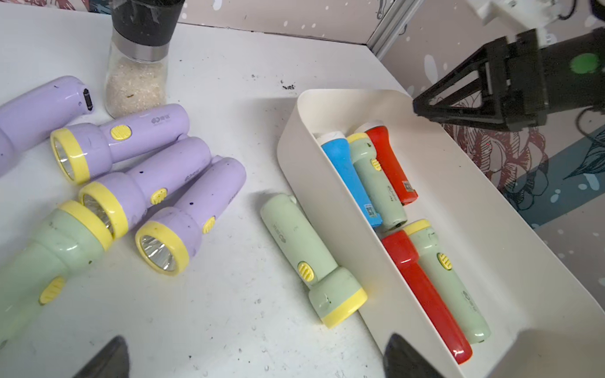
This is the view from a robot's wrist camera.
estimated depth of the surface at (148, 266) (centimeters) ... 22.9
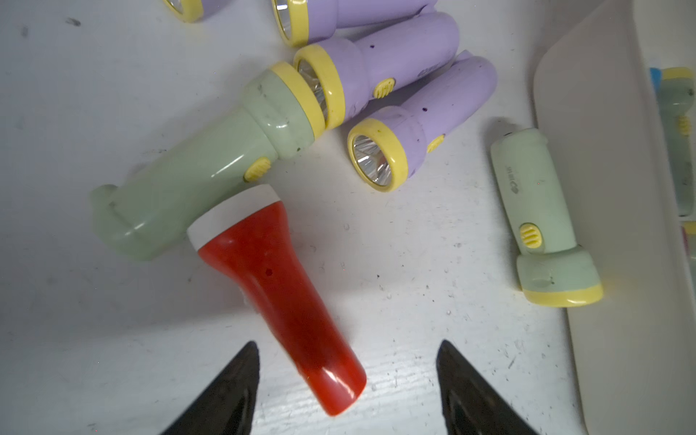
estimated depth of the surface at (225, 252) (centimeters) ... 11.2
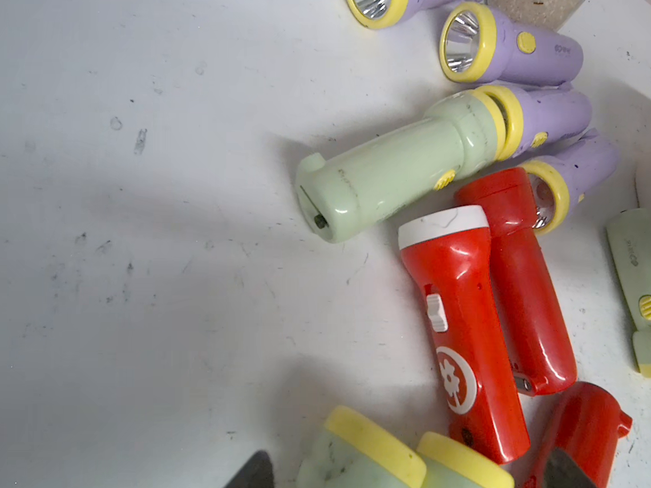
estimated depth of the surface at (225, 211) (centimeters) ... 18.9
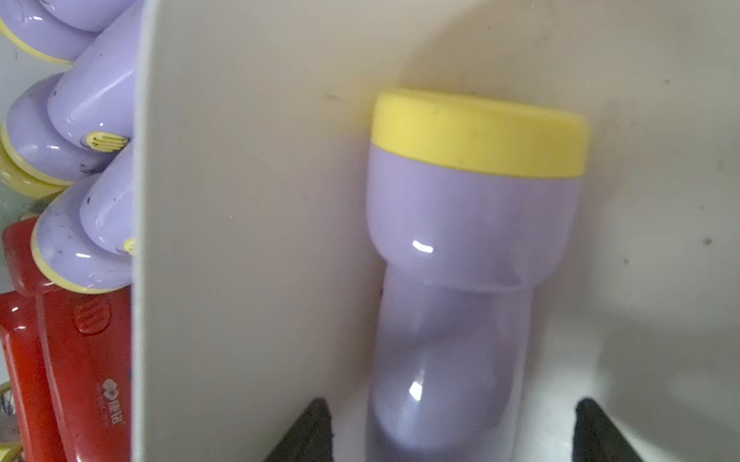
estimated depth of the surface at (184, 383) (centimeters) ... 7.9
